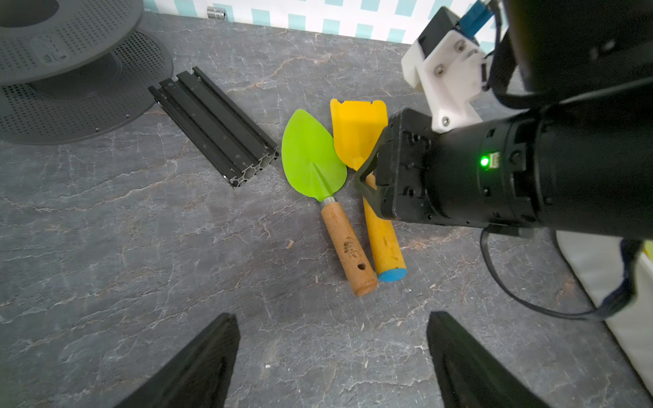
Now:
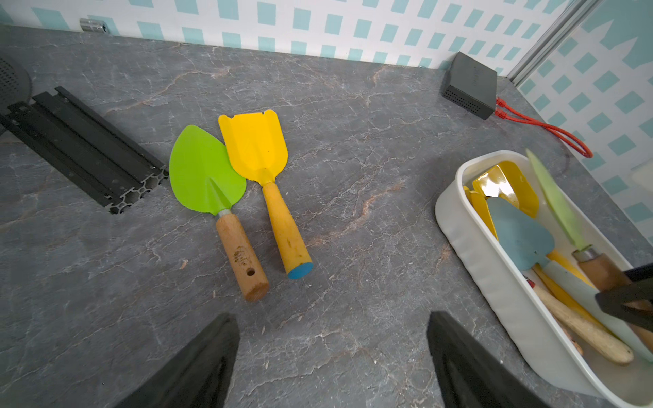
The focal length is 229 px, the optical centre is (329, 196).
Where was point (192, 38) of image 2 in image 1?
[295, 25]
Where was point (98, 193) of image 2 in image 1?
[225, 166]
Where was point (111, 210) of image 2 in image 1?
[233, 183]
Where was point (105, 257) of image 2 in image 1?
[226, 225]
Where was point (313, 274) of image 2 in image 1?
[413, 279]
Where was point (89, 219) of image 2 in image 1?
[214, 188]
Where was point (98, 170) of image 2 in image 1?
[225, 144]
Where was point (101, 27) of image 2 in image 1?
[222, 14]
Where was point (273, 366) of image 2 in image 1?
[373, 367]
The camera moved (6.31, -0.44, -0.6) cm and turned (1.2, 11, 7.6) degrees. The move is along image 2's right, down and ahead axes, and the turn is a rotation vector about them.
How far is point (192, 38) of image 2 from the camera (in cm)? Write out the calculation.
In image 1: (295, 25)
Lens distortion: small, but non-square pixels can throw off triangulation
Estimated depth ≈ 38.9 cm
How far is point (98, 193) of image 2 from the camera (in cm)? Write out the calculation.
In image 1: (225, 166)
Lens distortion: small
With the camera's turn undone = (225, 166) rotated by (-1.2, -11, -7.6) degrees = (163, 186)
Disparity in x = 163 - 98 = 65 px
Pixels from centre = 163 - 329 = -166 px
Depth = (focal length · move right - pixels from centre · move ahead) / disparity = (229 · 6.31 - (-166) · (-0.6)) / 65 = (1444.99 - 99.6) / 65 = 1345.39 / 65 = 20.7 cm
